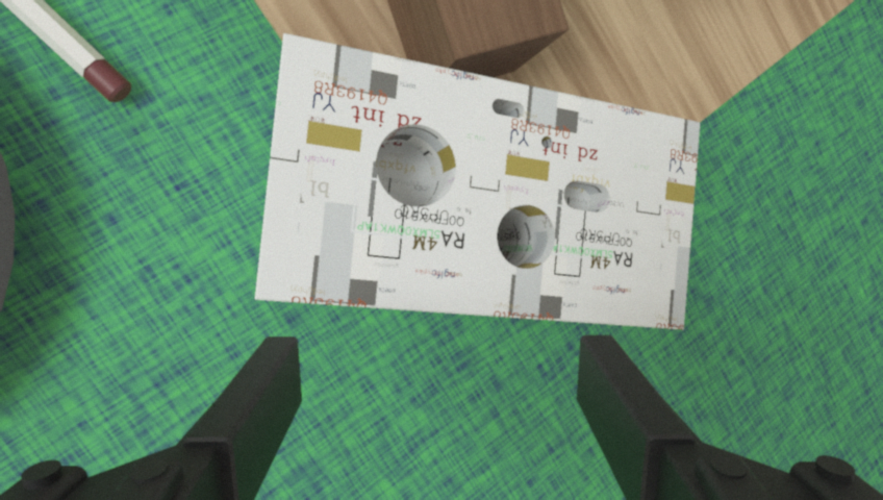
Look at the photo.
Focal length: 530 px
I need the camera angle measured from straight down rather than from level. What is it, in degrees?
17

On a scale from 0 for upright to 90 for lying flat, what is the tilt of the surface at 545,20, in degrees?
90

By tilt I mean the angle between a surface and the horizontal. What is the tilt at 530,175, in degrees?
0

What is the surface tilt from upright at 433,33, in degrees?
0

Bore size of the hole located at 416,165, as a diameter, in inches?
1

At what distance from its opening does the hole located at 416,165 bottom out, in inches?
1

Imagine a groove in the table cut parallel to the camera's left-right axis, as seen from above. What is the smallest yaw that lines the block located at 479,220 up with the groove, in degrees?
6

